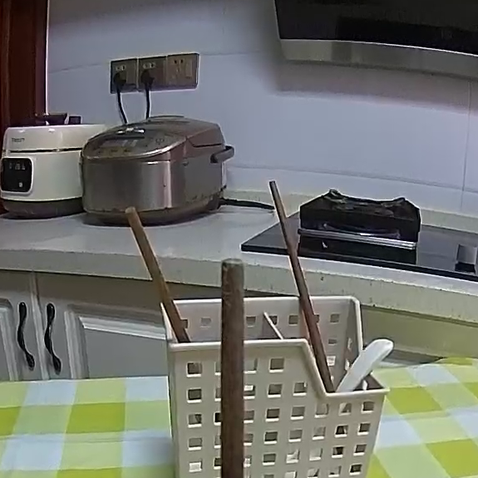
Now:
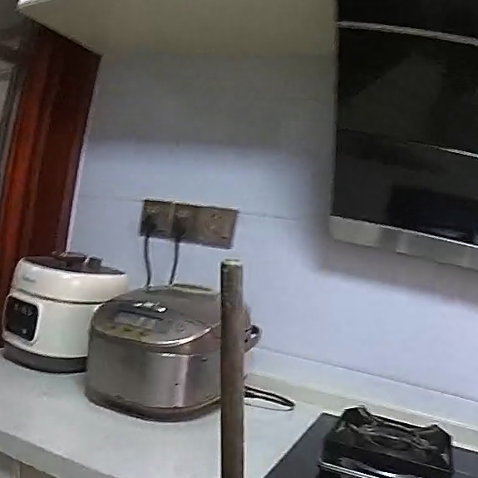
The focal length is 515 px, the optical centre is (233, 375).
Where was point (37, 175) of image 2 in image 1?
[8, 62]
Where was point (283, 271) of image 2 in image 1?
[246, 97]
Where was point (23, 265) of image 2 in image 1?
[10, 130]
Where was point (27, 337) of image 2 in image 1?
[24, 189]
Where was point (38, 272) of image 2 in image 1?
[25, 131]
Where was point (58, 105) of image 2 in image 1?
[17, 0]
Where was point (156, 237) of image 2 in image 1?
[127, 90]
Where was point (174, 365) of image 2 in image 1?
[159, 171]
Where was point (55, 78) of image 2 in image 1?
out of view
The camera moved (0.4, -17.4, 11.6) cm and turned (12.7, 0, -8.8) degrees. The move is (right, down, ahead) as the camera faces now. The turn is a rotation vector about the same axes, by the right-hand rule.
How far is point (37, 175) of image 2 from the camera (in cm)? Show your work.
Same point in image 1: (8, 62)
Lens distortion: too large to triangulate
Depth ≈ 127.8 cm
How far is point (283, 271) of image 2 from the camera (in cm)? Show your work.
Same point in image 1: (246, 97)
Lens distortion: too large to triangulate
Depth ≈ 114.9 cm
